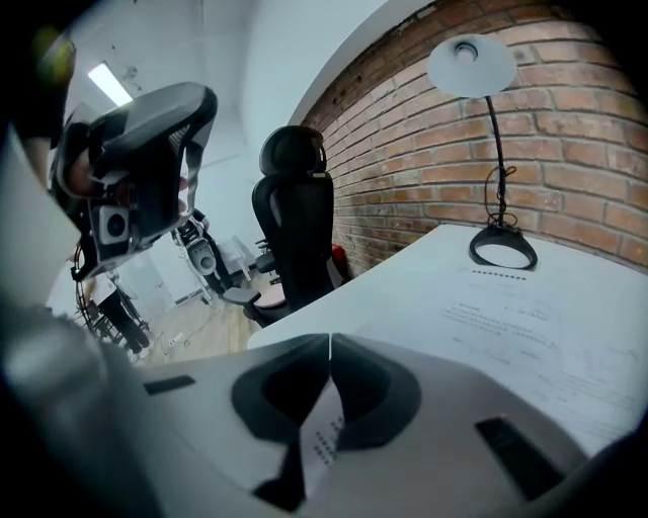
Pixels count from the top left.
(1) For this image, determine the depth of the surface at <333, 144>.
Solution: The surface at <333, 144> sits about 0.731 meters away.
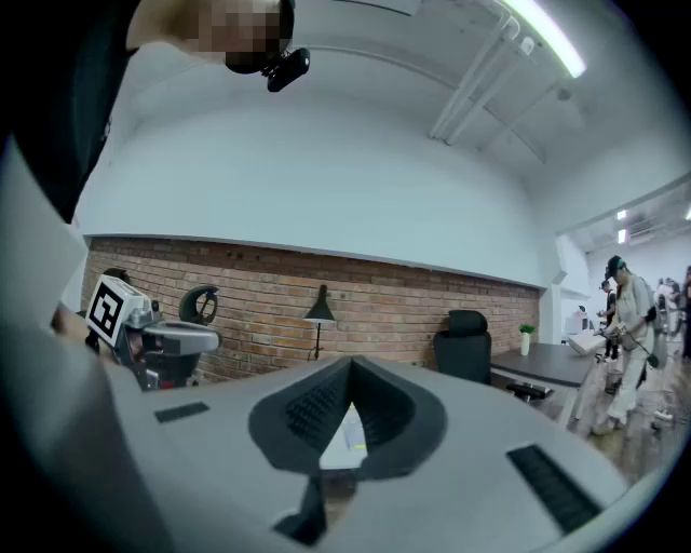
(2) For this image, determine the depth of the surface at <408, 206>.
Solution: The surface at <408, 206> sits about 1.000 meters away.
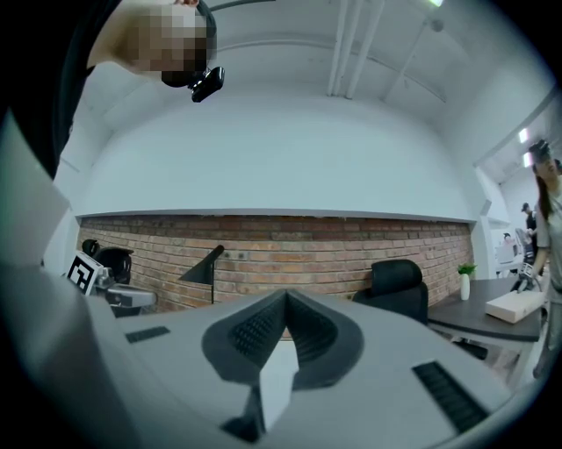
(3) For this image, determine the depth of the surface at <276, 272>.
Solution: The surface at <276, 272> sits about 0.687 meters away.
